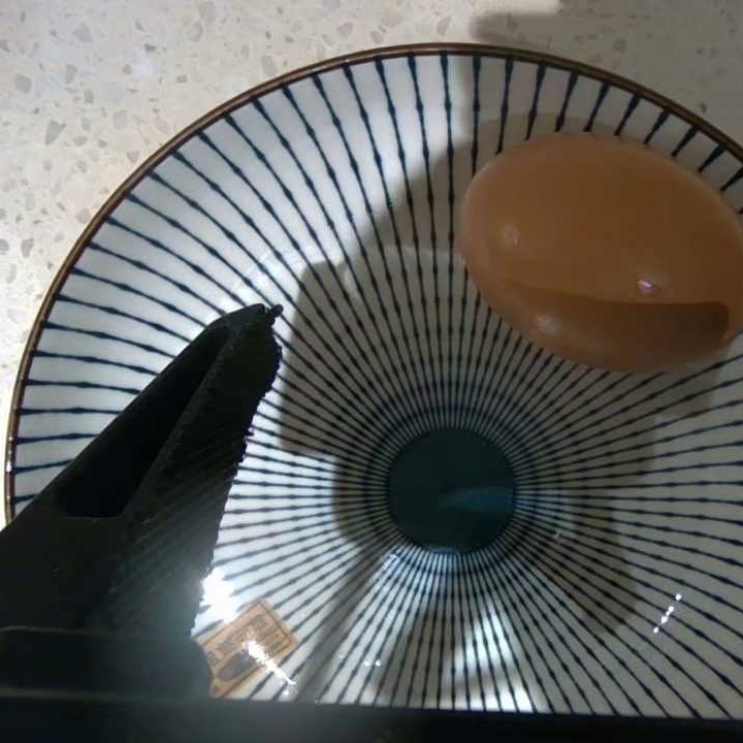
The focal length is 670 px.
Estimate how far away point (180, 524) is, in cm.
8.8
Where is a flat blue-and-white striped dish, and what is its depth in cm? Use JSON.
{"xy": [114, 311], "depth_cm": 13.9}
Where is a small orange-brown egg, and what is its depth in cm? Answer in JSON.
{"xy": [609, 249], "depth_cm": 12.0}
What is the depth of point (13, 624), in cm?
6.5
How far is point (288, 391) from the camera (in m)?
0.157
